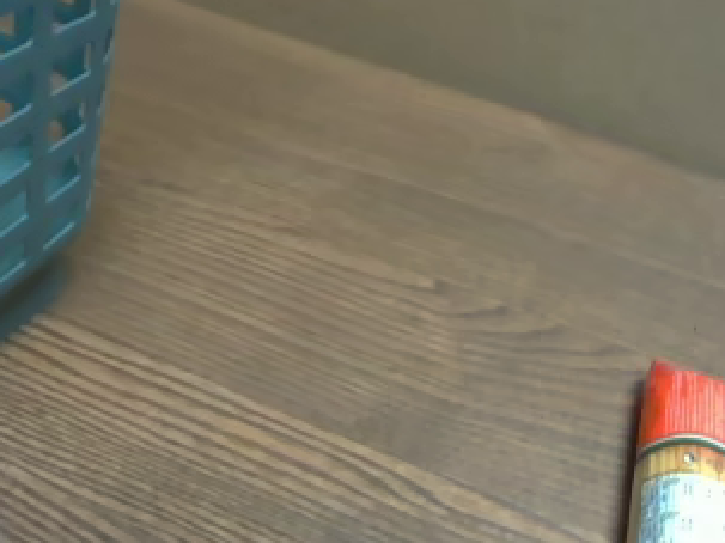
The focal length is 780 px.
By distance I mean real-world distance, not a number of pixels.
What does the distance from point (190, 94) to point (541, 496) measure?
0.353 meters

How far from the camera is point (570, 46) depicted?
1.874 ft

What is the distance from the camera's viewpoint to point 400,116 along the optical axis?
1.831 feet

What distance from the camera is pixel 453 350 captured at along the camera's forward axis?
1.218 feet

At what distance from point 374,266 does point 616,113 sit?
28.3 centimetres

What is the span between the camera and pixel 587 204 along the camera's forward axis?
19.88 inches

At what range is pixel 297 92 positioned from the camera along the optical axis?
0.560m

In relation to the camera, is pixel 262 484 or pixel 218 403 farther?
pixel 218 403

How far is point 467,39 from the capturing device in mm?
596

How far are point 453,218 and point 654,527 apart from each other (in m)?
0.226

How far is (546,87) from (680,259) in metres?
0.188

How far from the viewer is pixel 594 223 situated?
0.490 meters

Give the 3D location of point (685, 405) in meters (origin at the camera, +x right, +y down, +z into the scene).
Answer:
(0.135, 0.056, 0.323)

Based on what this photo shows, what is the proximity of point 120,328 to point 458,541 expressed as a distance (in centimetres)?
16.8

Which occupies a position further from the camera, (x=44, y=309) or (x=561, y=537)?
(x=44, y=309)

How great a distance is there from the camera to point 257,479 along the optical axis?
0.968 feet

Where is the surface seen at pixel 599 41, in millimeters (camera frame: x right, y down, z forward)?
(176, -171, 562)

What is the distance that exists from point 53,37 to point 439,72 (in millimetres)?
410

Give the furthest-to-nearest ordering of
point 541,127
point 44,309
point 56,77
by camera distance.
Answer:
1. point 541,127
2. point 44,309
3. point 56,77

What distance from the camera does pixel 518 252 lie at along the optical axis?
44.6 cm

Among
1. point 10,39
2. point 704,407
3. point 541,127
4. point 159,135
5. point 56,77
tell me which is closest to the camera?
point 10,39

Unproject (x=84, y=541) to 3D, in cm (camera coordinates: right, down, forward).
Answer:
(-9.1, 8.9, 26.4)

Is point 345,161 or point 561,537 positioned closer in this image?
point 561,537
